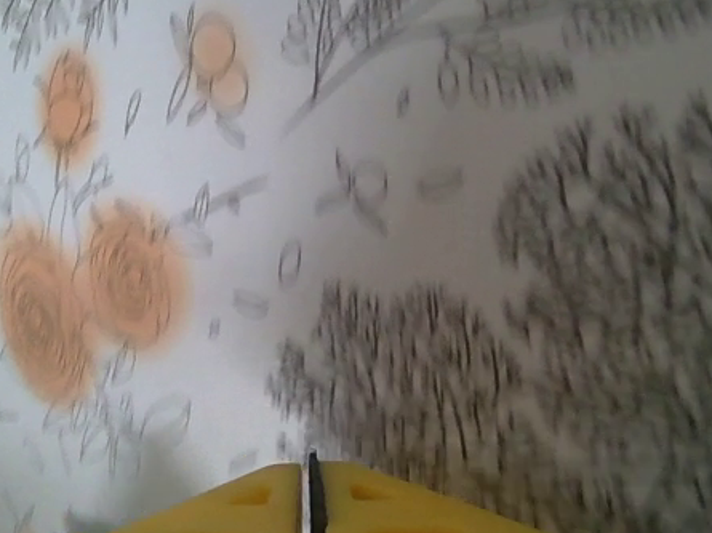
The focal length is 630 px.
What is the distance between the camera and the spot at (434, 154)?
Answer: 3.2 inches.
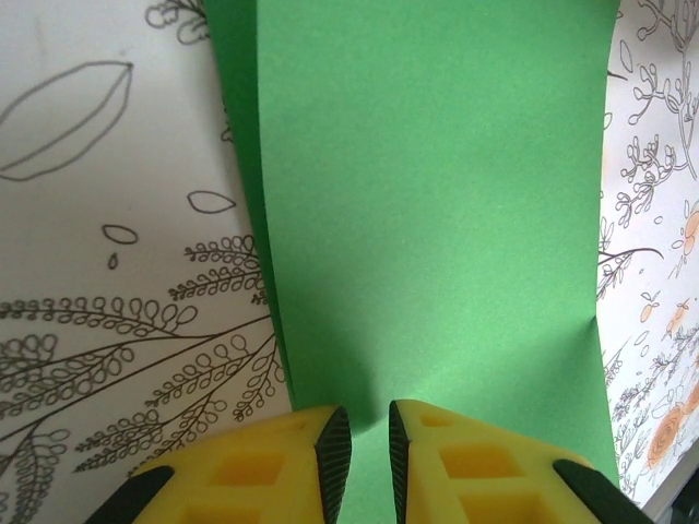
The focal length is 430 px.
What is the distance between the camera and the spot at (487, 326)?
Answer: 4.3 inches.
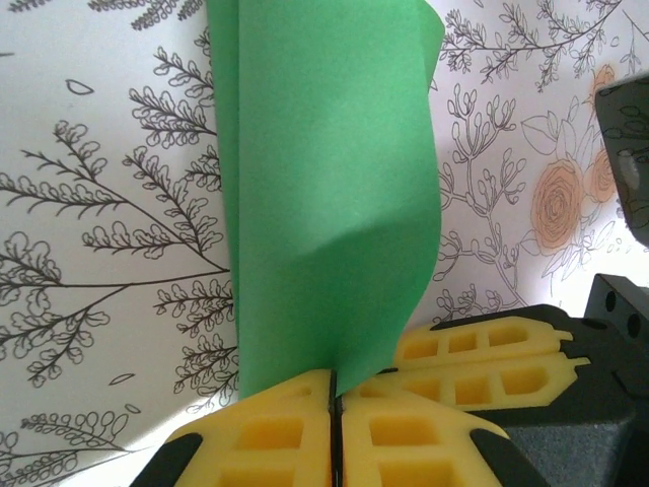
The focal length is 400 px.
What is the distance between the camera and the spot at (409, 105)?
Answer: 3.6 inches.
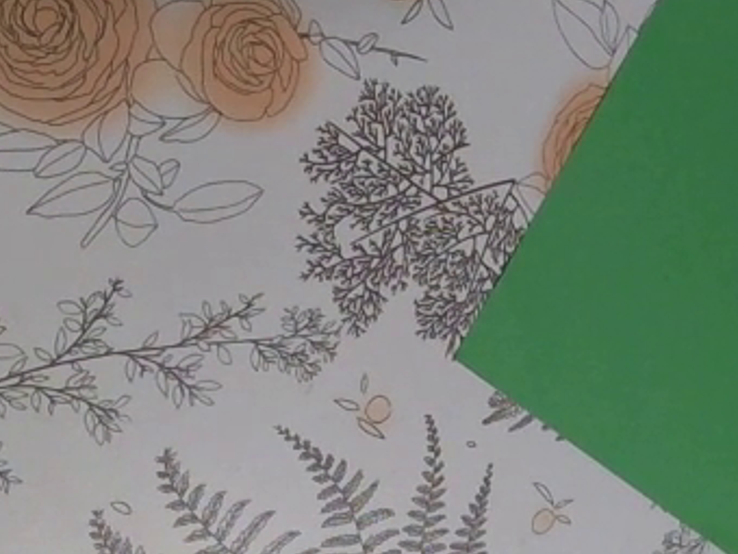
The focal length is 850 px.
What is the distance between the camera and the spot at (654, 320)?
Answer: 10.4 inches.
